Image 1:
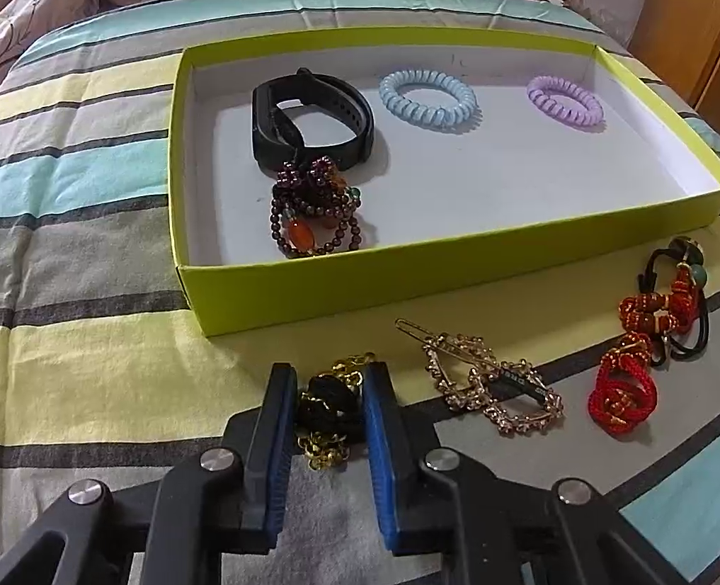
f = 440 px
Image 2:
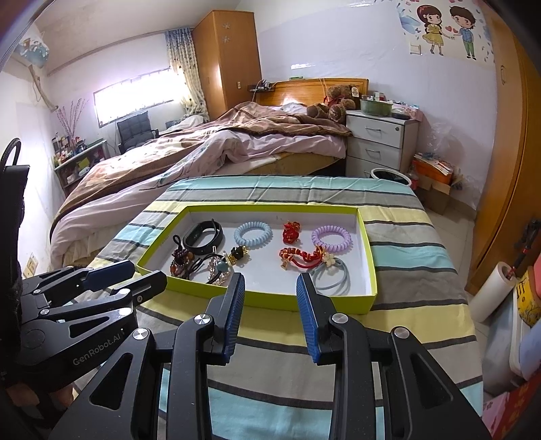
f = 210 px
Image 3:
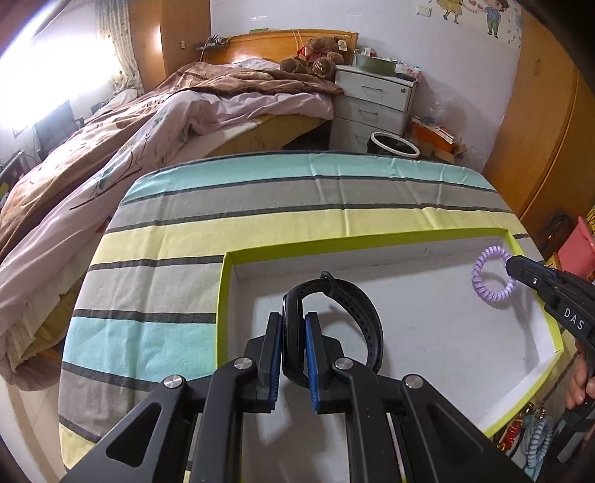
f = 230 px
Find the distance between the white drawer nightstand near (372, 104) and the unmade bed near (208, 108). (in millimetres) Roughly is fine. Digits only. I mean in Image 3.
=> 792
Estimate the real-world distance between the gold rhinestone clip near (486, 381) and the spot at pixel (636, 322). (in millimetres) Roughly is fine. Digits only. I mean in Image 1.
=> 70
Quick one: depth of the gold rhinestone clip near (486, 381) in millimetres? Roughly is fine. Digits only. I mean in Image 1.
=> 133
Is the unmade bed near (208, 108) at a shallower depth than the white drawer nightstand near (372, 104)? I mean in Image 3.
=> Yes
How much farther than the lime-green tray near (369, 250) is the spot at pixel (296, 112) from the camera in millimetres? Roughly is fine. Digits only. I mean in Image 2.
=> 1341
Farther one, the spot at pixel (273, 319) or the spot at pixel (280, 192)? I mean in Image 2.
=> spot at pixel (280, 192)
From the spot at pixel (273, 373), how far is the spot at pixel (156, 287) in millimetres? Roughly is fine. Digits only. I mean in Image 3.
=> 134
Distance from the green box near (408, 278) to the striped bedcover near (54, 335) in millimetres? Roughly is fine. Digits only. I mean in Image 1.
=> 121
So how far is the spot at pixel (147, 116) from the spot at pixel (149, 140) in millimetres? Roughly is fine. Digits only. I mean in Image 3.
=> 378
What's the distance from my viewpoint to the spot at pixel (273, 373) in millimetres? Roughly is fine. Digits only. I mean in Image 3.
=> 71
